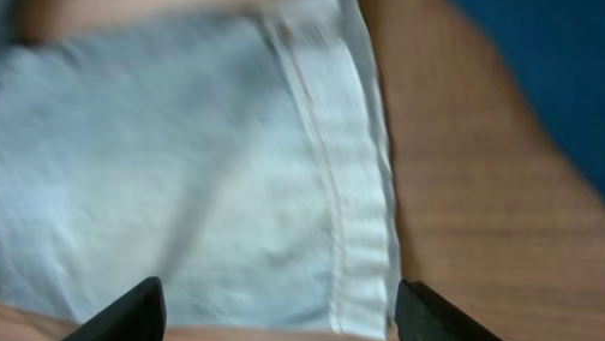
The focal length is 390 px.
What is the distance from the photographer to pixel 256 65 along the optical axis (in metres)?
0.198

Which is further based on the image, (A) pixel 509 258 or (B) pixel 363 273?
(B) pixel 363 273

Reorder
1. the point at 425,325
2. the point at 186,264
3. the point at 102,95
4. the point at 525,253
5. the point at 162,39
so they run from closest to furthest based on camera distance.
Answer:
the point at 425,325
the point at 525,253
the point at 162,39
the point at 102,95
the point at 186,264

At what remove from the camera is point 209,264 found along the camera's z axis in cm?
27.4

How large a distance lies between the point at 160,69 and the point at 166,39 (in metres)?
0.019

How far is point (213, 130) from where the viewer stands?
0.226m

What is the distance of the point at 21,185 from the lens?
33.9cm

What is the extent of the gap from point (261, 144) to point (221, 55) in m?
0.052

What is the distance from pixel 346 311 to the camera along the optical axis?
237mm

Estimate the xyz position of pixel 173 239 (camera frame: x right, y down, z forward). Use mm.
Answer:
(-93, 50, 280)

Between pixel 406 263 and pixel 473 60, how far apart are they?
107 millimetres

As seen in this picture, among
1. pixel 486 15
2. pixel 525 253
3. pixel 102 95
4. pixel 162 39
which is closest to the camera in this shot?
pixel 486 15

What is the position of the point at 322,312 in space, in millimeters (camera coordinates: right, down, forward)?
(12, 89, 247)

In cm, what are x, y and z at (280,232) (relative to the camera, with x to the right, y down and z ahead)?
(-1.4, 3.7, 23.6)

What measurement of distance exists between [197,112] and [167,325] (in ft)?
0.656

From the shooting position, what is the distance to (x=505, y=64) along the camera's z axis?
0.154 m

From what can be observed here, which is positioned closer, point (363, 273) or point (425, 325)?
point (425, 325)

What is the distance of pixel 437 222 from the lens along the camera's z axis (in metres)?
0.192

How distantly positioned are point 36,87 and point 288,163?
20.8 centimetres

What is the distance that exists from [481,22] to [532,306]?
0.134 m

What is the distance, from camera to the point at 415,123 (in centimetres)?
17.8

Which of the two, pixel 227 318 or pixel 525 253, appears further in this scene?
pixel 227 318

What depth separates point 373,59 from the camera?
173 mm
